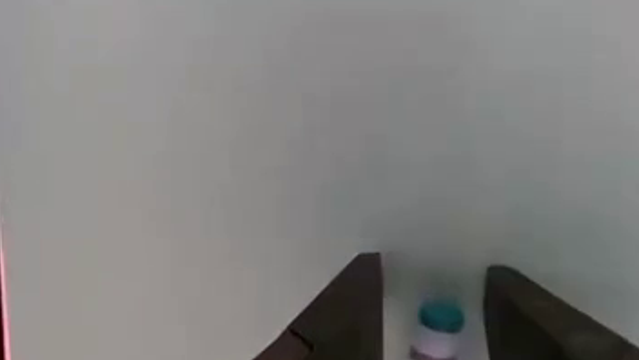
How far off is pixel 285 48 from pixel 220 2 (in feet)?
0.046

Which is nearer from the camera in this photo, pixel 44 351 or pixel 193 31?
pixel 193 31

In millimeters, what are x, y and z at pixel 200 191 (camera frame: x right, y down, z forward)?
(-22, 2, 115)

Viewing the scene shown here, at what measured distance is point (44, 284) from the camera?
0.428ft

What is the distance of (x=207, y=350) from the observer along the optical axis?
0.122 meters

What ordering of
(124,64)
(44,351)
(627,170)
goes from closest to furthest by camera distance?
(627,170)
(124,64)
(44,351)

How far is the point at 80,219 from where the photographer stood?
0.408 feet

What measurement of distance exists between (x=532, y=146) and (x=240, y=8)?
0.056 metres

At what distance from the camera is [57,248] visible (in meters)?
0.127

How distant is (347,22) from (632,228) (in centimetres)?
6.0

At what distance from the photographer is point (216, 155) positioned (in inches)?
4.43

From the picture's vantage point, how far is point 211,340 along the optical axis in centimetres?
12.2

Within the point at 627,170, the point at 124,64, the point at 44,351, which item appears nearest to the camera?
the point at 627,170

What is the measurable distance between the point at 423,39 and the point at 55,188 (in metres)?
0.079

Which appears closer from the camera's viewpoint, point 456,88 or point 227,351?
point 456,88

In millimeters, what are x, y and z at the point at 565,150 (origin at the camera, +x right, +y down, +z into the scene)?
(41, -5, 95)

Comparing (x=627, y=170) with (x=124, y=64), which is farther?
(x=124, y=64)

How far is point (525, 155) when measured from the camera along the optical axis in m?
0.097

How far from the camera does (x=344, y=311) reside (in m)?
0.080

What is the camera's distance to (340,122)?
104 millimetres

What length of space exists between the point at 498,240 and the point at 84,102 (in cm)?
8.2

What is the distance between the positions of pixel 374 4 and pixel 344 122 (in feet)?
0.068

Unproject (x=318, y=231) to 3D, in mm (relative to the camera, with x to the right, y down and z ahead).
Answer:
(0, 10, 110)
